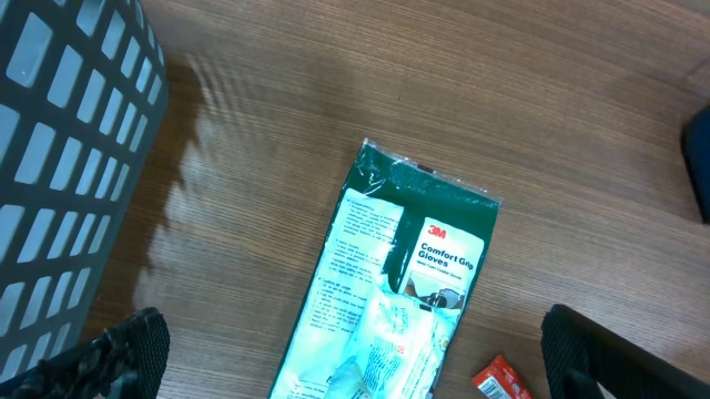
true distance the point at [20, 234] to the point at [418, 72]: 306 millimetres.
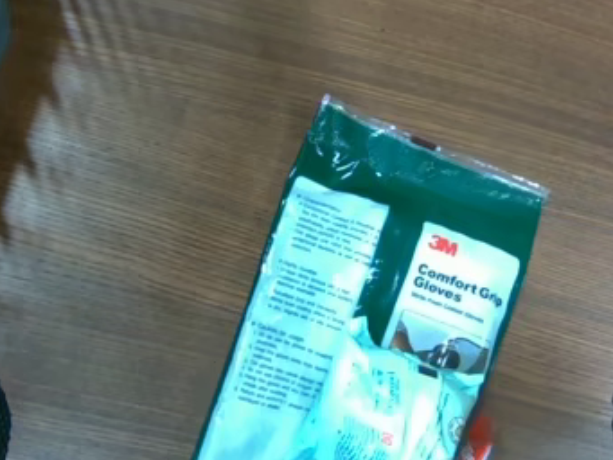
true distance the point at [17, 58] to the point at [69, 288]: 123 millimetres.
